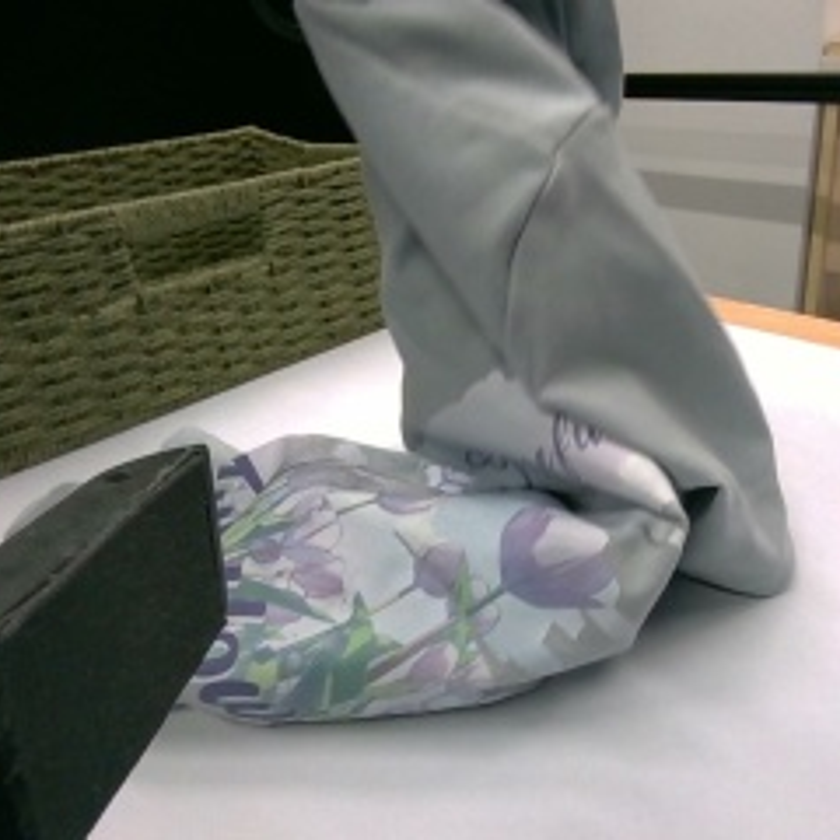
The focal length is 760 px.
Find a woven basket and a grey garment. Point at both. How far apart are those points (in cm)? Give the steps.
Woven basket: pixel (33, 299), depth: about 38.0 cm
Grey garment: pixel (554, 327), depth: about 22.8 cm
Difference in the image plane: about 25.8 cm
Depth difference = 38.0 - 22.8 = 15.2 cm
Distance = sqrt(difference in the image plane^2 + depth difference^2) = sqrt(25.8^2 + 15.2^2) = 29.9 cm
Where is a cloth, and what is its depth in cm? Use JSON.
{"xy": [453, 568], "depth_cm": 22.9}
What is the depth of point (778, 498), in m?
0.271
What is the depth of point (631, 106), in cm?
156.4
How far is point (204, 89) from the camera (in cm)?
134.4
